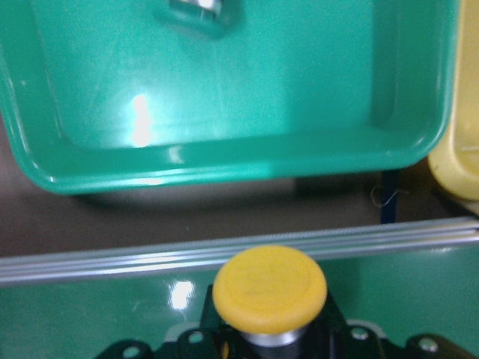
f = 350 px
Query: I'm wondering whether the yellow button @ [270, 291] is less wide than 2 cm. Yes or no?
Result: No.
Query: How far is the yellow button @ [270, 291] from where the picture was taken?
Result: Roughly 11.8 cm from the viewpoint.
